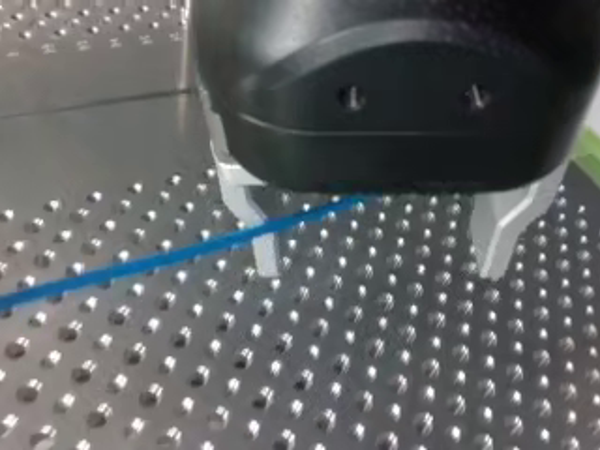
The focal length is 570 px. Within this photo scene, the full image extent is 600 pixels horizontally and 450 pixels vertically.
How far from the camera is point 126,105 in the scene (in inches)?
13.49

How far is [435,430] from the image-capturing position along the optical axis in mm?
247

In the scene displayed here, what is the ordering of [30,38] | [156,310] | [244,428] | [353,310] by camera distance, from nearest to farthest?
[244,428] → [156,310] → [353,310] → [30,38]

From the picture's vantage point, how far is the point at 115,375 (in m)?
0.236

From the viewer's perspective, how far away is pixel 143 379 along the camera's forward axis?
0.237 meters

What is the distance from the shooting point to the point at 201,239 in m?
0.290

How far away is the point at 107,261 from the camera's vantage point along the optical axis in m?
0.271

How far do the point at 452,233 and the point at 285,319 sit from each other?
0.397ft

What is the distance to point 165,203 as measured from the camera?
11.84 inches

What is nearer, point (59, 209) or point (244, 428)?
point (244, 428)

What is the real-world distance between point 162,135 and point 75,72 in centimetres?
7.1

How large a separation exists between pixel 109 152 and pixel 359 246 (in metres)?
0.143

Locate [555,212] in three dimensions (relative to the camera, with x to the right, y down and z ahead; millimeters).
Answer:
(166, -8, 362)

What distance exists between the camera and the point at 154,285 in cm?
26.7

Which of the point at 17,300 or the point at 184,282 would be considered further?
the point at 184,282

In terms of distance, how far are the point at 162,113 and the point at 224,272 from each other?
0.119 m

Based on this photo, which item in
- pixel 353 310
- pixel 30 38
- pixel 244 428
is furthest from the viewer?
pixel 30 38

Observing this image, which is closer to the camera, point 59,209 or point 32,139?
point 59,209

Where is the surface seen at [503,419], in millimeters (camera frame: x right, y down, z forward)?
(94, 90, 257)

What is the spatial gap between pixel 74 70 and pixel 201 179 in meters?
0.111

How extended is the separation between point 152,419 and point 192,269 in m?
0.075

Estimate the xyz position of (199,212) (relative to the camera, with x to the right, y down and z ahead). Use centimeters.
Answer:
(-5.2, -0.6, 30.1)

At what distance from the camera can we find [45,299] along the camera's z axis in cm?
25.2
